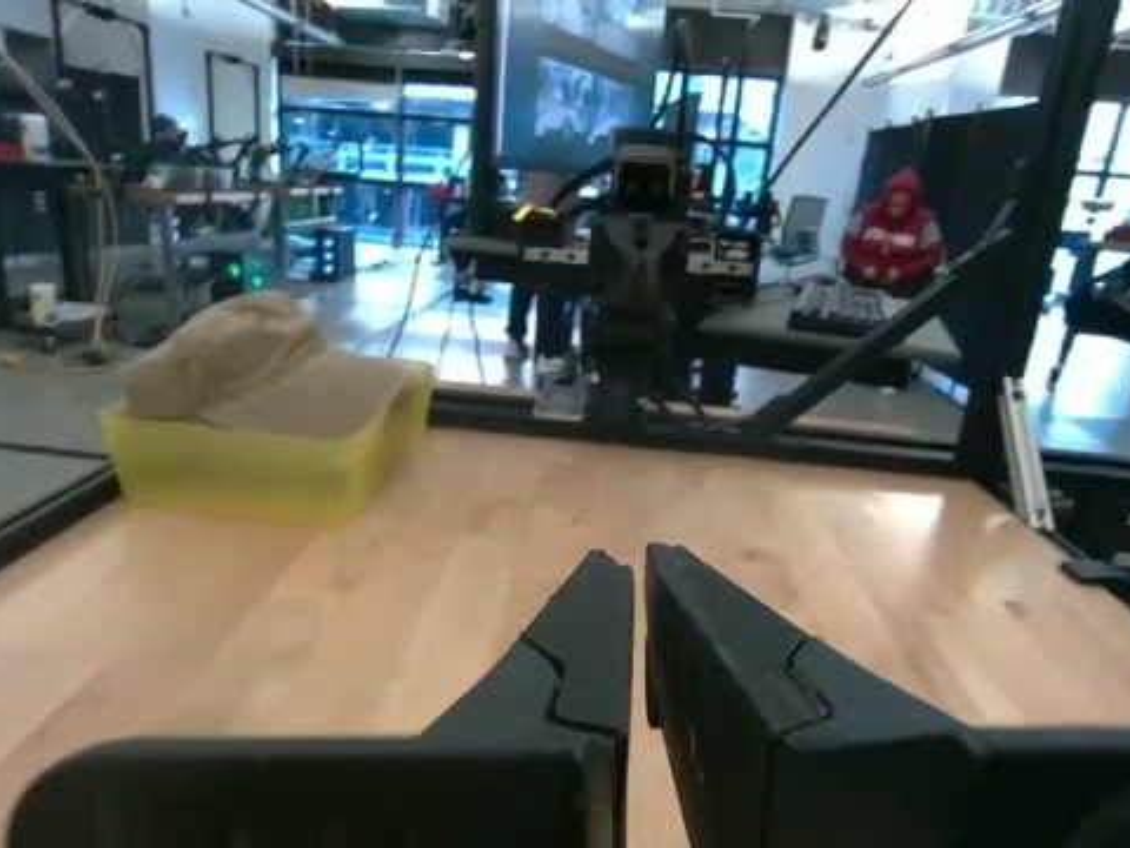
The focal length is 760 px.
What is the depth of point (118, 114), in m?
4.342
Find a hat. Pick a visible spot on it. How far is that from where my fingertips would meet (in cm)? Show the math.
Where the fingertips would meet: at (630, 565), depth ≈ 11.0 cm
Hat: at (248, 373), depth ≈ 56.4 cm
Ahead = object depth − fingertip depth = 56.4 − 11.0 = 45.4 cm
Right of the fingertips ≈ -24.1 cm
Down from the fingertips ≈ -6.2 cm
Straight-line distance = √(ahead² + right² + down²) = √(45.4² + (-24.1)² + (-6.2)²) = 51.8 cm
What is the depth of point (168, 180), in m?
4.522
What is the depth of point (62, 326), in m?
4.180
